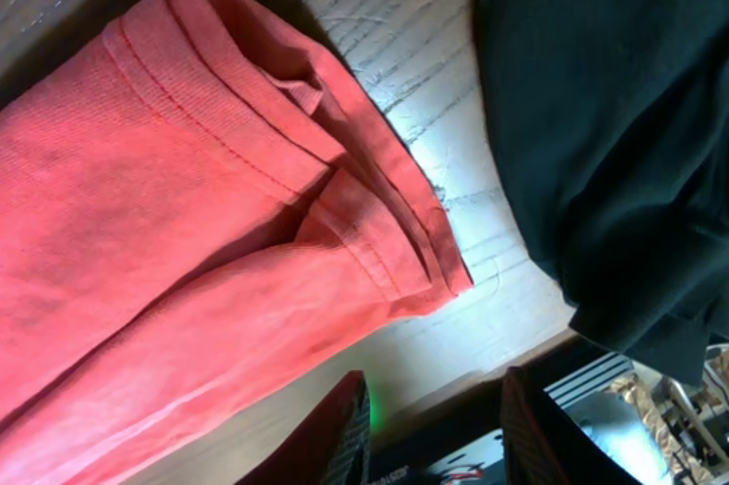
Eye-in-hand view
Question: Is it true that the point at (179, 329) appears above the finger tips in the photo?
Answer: Yes.

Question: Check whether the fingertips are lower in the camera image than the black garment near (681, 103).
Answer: Yes.

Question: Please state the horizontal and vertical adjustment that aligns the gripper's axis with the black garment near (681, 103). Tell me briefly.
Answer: Move 8.4 centimeters to the right and 5.0 centimeters up.

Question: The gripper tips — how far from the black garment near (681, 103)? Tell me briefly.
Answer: The fingertips are 13.0 centimeters from the black garment near (681, 103).

